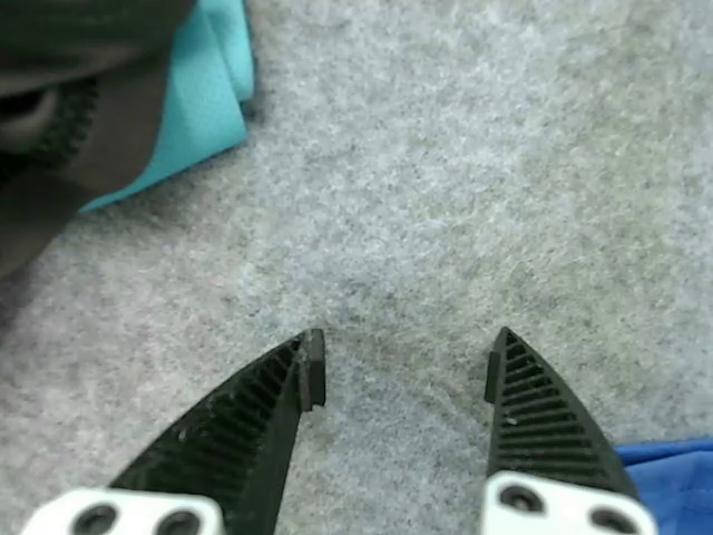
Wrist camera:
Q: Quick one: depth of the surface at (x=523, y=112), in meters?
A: ~0.123 meters
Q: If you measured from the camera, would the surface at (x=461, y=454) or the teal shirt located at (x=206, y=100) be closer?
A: the teal shirt located at (x=206, y=100)
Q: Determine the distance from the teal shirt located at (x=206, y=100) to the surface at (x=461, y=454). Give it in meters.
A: ~0.110 meters
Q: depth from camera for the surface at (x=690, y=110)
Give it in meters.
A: ~0.126 meters
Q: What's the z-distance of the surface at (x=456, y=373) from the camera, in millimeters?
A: ~134 millimeters
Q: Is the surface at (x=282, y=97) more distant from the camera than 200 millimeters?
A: no
